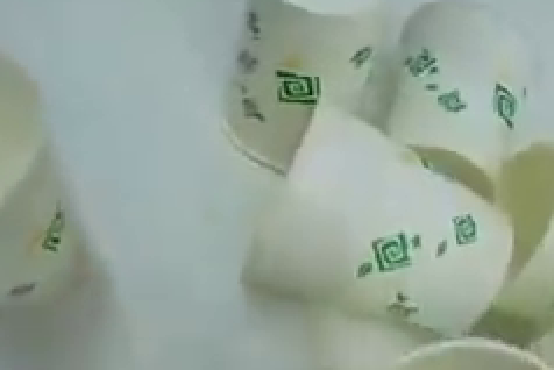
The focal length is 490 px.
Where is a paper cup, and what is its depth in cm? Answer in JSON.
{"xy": [313, 22], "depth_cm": 16.8}
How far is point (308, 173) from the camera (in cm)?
14.5
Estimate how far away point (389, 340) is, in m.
0.188
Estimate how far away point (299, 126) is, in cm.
20.4
